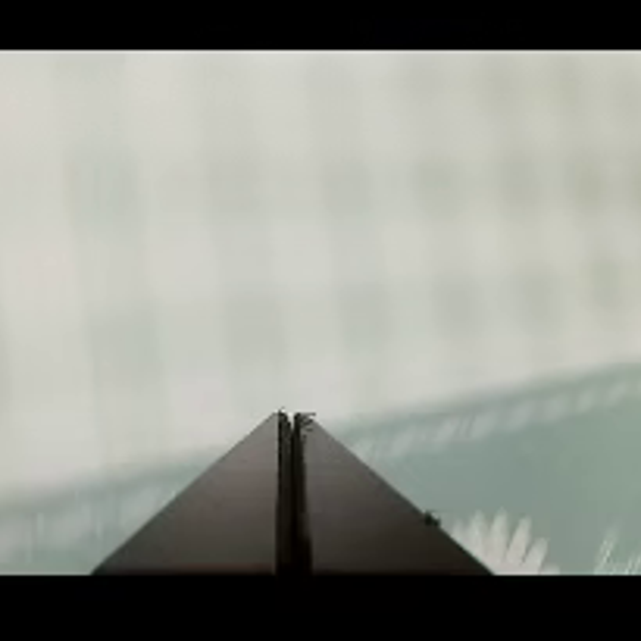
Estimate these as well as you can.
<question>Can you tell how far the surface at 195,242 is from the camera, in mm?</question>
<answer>438 mm</answer>
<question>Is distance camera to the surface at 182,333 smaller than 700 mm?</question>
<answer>Yep</answer>
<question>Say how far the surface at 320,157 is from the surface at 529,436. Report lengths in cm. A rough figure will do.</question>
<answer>25 cm</answer>
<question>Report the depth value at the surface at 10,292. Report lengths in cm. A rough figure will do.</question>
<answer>38 cm</answer>
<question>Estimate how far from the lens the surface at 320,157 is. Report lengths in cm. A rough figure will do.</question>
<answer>48 cm</answer>
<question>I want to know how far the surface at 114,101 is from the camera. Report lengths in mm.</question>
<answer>431 mm</answer>
